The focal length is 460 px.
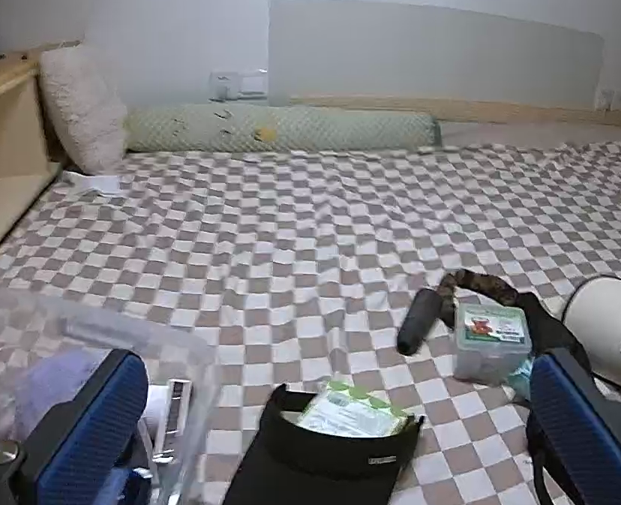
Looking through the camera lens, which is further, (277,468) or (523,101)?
(523,101)

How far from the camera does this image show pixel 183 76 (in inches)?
49.28

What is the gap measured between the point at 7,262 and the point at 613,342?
100.4 cm

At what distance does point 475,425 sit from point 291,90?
1088 mm

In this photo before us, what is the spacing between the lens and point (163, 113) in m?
1.200

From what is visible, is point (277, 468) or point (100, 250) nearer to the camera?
point (277, 468)

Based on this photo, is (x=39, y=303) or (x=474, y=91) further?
(x=474, y=91)

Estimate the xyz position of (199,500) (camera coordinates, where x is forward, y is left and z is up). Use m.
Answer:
(0.436, 0.122, -0.267)

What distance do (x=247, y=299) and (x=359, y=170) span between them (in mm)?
544

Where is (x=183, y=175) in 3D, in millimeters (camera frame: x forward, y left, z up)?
(1088, 312, 185)

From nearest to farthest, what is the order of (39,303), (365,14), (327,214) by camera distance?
1. (39,303)
2. (327,214)
3. (365,14)

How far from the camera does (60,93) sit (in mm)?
912

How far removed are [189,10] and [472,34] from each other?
860mm

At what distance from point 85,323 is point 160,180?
72.4 centimetres

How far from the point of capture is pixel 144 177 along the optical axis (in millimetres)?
1060

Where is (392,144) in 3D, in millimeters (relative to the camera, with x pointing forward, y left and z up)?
(1259, -230, 303)

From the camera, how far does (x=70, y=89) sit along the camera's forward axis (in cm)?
92.3

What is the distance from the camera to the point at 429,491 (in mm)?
443

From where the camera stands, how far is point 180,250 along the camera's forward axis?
2.729 ft

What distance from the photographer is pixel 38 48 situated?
1127mm

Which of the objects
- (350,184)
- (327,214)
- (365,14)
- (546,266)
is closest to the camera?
(546,266)

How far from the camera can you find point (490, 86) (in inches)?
53.32

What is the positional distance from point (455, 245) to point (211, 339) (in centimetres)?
49.0
